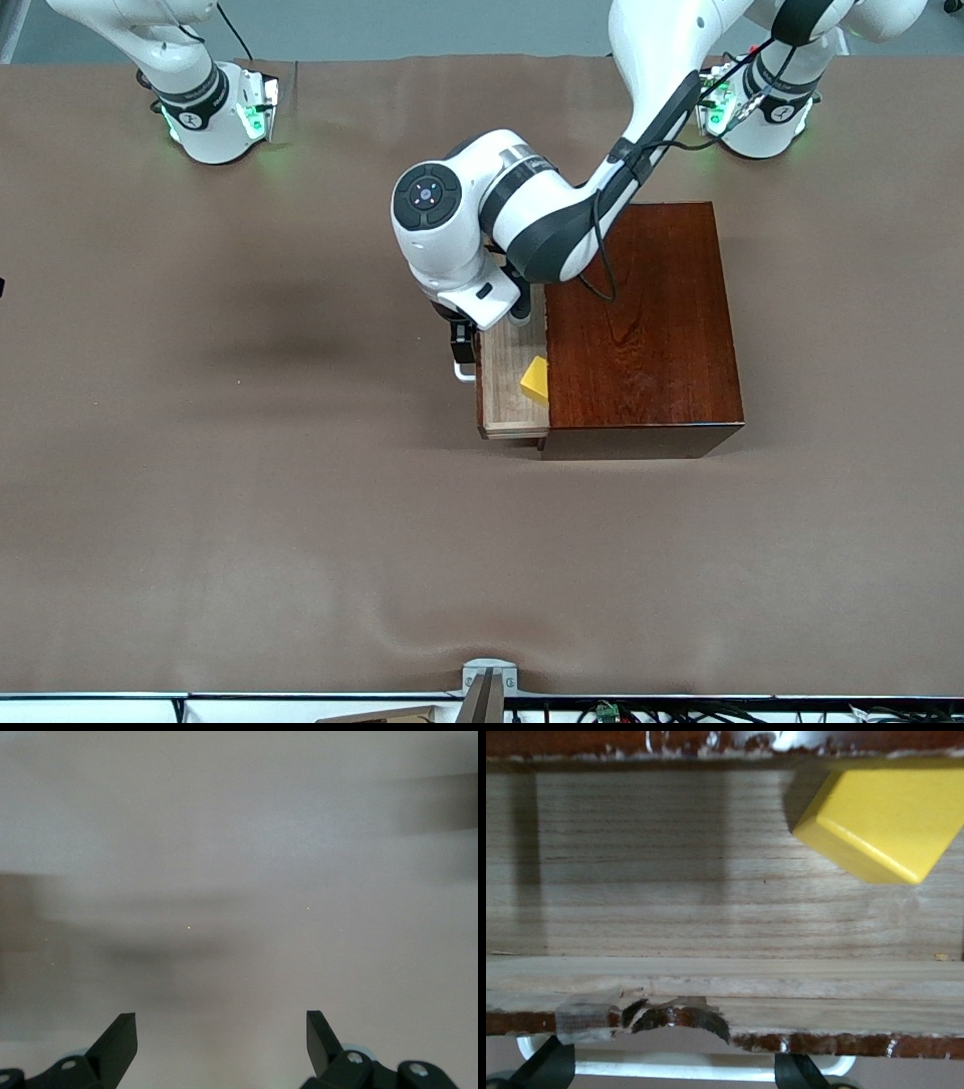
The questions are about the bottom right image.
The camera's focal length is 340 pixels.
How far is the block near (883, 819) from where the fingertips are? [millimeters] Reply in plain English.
Straight-line range from the fingertips to the block near (883, 819): 137 mm.
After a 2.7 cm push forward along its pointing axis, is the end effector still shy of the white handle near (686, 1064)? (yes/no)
no
